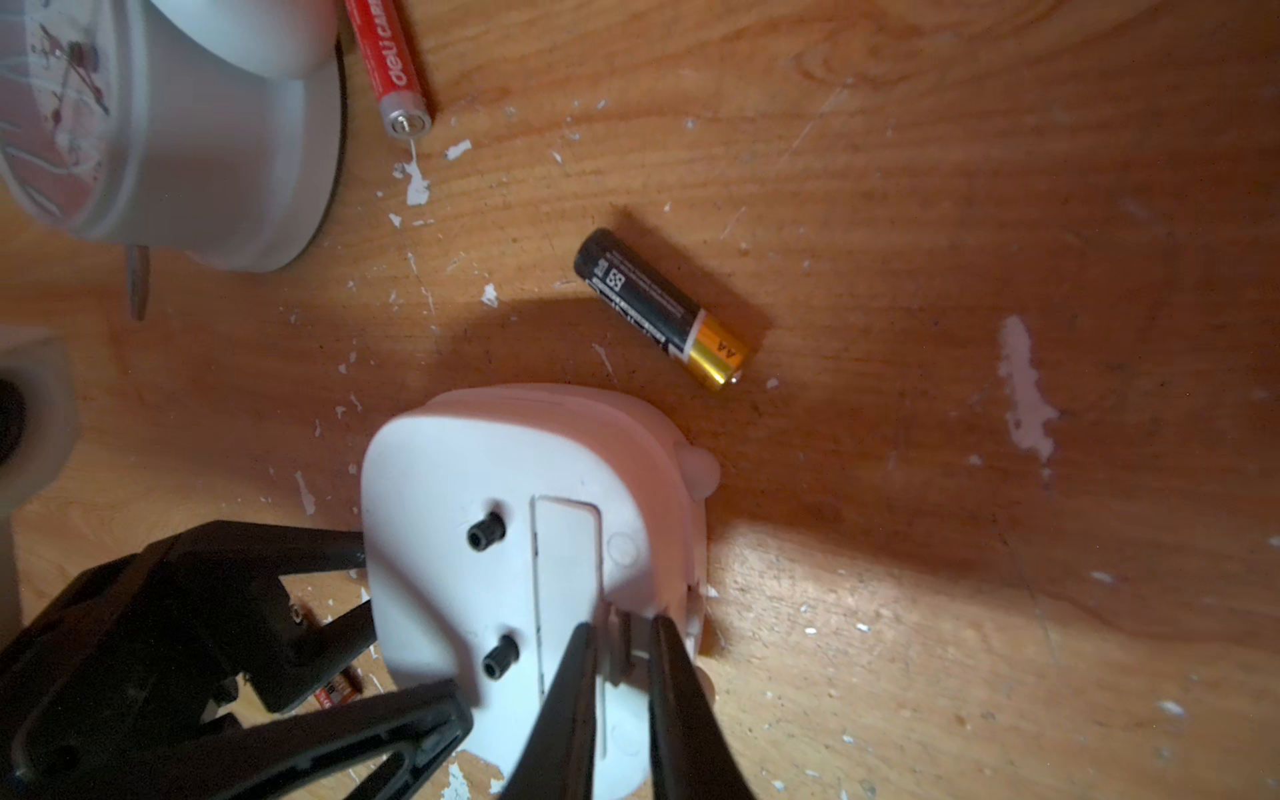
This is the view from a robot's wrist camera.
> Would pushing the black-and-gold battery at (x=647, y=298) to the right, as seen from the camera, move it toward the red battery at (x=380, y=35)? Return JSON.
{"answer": "no"}
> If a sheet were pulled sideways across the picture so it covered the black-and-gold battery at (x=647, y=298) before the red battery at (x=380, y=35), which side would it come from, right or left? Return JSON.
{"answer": "right"}
